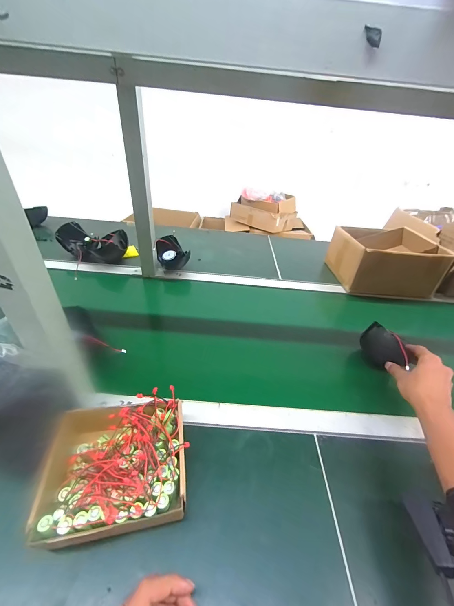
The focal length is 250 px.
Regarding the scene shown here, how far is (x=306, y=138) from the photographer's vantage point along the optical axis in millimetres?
2069

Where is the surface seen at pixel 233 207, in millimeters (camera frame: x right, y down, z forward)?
(54, -774, 2052)

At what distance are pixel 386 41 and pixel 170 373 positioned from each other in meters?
0.841

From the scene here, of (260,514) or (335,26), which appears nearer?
(335,26)

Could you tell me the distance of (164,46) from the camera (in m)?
0.192

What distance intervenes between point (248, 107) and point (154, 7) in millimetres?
2261

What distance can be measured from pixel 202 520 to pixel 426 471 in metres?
0.311

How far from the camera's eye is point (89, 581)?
27.0 cm

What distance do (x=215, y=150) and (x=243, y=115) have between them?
331 millimetres

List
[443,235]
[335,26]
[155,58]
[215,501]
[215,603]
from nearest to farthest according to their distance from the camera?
[335,26] < [155,58] < [215,603] < [215,501] < [443,235]

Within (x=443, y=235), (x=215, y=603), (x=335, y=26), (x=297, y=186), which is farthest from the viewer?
(x=297, y=186)

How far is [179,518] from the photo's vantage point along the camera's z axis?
31.2 cm

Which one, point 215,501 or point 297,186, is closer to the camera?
point 215,501

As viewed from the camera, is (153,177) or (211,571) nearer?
(211,571)

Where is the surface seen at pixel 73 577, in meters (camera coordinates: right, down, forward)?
(-0.164, 0.293, 0.271)

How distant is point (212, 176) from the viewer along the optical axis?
226.8 cm

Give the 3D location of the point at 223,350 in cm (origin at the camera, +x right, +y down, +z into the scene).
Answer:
(-1.1, 16.8, 89.8)

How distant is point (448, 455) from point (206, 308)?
28.72 inches

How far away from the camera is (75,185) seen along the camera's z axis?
1287 mm

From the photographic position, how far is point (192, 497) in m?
0.338

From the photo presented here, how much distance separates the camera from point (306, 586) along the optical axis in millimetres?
282

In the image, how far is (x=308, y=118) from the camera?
6.535ft

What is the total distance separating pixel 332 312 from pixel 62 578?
2.769 feet
